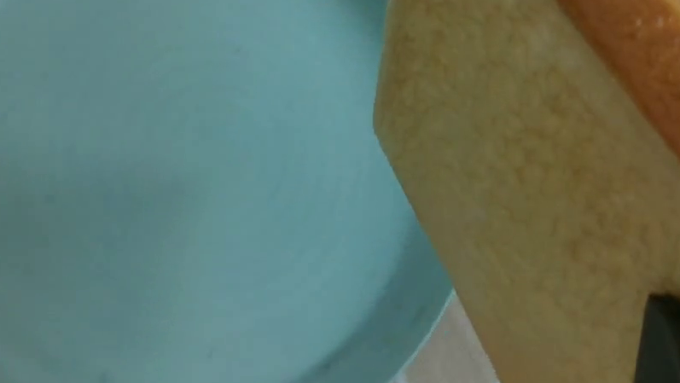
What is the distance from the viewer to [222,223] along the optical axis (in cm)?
26.8

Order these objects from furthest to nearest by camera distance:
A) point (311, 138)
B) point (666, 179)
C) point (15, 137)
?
point (311, 138) > point (15, 137) > point (666, 179)

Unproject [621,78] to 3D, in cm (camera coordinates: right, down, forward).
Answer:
(3.9, -1.6, 10.4)

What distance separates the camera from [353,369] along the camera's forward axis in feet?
0.872

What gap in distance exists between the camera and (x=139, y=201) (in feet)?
0.841

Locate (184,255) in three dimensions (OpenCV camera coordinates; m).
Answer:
(-0.050, 0.021, 0.260)

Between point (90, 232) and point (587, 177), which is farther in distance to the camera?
point (90, 232)

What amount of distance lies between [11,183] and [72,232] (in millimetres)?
22

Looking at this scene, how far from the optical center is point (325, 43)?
0.942 ft

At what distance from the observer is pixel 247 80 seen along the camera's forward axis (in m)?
0.280

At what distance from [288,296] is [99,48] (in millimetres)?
103

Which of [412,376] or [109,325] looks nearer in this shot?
[109,325]

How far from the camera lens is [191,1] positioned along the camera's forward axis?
10.69 inches

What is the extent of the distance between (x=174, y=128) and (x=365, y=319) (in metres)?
0.093

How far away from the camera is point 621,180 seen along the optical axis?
0.112 m

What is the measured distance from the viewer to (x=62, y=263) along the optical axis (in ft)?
0.794

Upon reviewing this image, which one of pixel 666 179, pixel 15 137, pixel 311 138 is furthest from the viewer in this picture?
pixel 311 138

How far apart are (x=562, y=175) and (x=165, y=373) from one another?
0.536 ft

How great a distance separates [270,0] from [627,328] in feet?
0.648

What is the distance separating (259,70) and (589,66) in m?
0.186

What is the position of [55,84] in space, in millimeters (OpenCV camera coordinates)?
(-87, -33, 248)

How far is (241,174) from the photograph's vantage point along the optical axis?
10.78 inches
